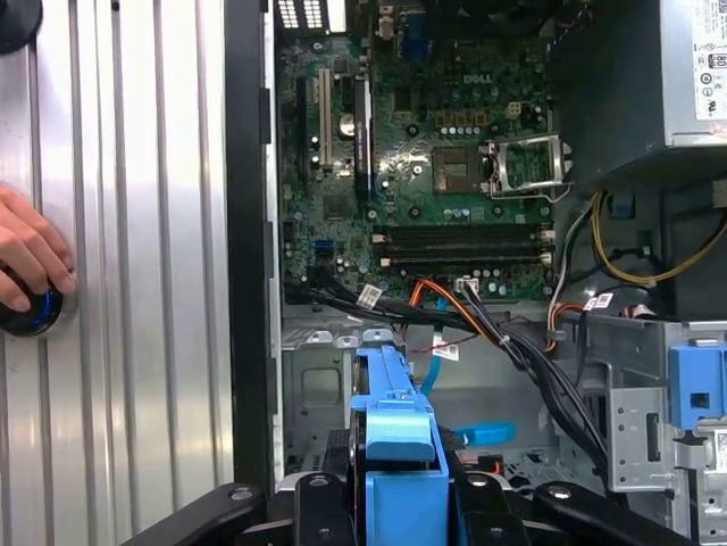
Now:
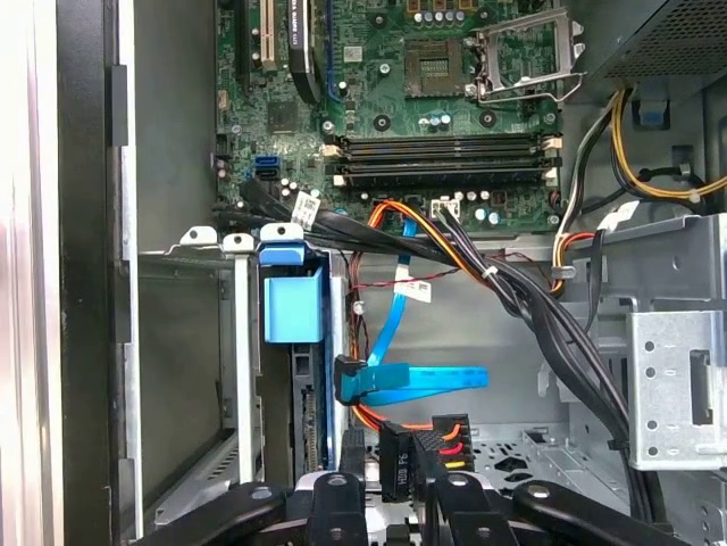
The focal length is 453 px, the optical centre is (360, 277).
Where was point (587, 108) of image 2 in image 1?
[574, 200]
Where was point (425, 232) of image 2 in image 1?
[454, 307]
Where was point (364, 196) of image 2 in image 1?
[402, 272]
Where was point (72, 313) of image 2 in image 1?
[241, 396]
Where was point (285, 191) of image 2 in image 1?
[340, 268]
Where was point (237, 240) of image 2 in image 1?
[346, 340]
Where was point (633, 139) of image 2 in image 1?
[607, 226]
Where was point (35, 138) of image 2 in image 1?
[123, 216]
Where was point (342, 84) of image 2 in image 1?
[385, 183]
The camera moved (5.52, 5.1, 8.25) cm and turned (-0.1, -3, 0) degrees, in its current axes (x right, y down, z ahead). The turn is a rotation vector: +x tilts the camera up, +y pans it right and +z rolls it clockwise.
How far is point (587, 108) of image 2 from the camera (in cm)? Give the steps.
In image 1: (574, 200)
Lens distortion: small
With the camera's turn undone = (574, 200) rotated by (0.1, 3, 0) degrees = (604, 197)
Disparity in y = 197 - 108 = 89 px
Pixels from centre = 197 - 277 = -80 px
Depth = (focal length * move down - pixels from centre * move ahead) / disparity = (453 * 5.1 - (-80) * 8.25) / 89 = (2310.3 - (-660)) / 89 = 2970.3 / 89 = 33.4 cm
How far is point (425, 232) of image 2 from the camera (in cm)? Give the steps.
In image 1: (454, 307)
Lens distortion: small
With the camera's turn undone = (454, 307) rotated by (0.1, 3, 0) degrees = (479, 307)
Disparity in y = 307 - 232 = 75 px
Pixels from centre = 307 - 277 = 30 px
Depth = (focal length * move down - pixels from centre * move ahead) / disparity = (453 * 5.1 - 30 * 8.25) / 75 = (2310.3 - 247.5) / 75 = 2062.8 / 75 = 27.5 cm
